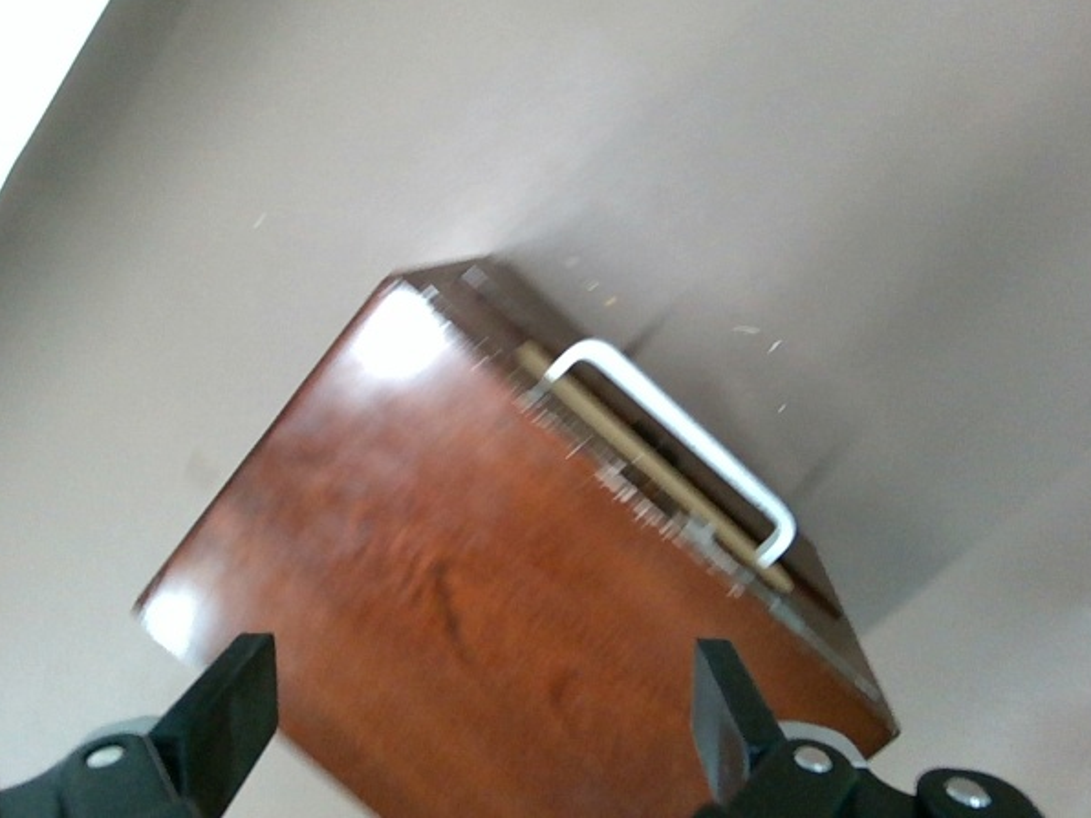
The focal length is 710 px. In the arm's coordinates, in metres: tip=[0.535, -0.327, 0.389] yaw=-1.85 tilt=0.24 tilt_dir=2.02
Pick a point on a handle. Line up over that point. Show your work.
Handle: pixel (595, 352)
Where the gripper would land: (593, 382)
Error right in the image ≈ 0.004 m
Error up in the image ≈ 0.024 m
Image right, in the arm's axes = (cos(yaw), sin(yaw)) = (cos(-1.85), sin(-1.85)) = (-0.276, -0.961)
Image up, in the arm's axes = (-sin(yaw), cos(yaw)) = (0.961, -0.276)
Move = error right × image right + error up × image up = 0.004 × (-0.276, -0.961) + 0.024 × (0.961, -0.276) = (0.022, -0.010) m
Goal = tip + move = (0.535, -0.327) + (0.022, -0.010) = (0.557, -0.337) m
Length of the move = √(0.022² + (-0.010)²) = 0.024 m
Already lined up (within 0.02 m)? 0.024 ≥ 0.02, so no
